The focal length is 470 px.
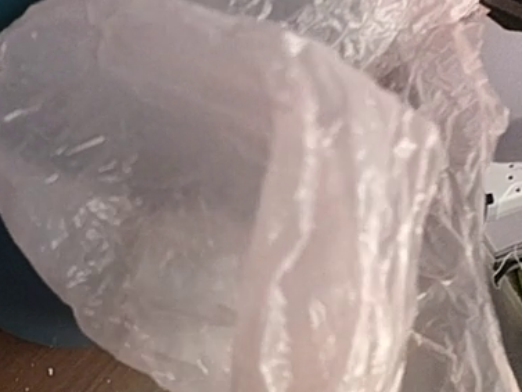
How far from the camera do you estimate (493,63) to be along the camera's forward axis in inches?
25.11

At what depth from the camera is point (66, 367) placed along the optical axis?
322mm

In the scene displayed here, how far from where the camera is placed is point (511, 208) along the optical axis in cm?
51.4

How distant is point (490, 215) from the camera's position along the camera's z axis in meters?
0.519

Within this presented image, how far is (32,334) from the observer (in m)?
0.278

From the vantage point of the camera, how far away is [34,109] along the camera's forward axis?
0.105 metres

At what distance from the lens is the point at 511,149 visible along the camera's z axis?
0.703m

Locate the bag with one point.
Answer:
(266,233)
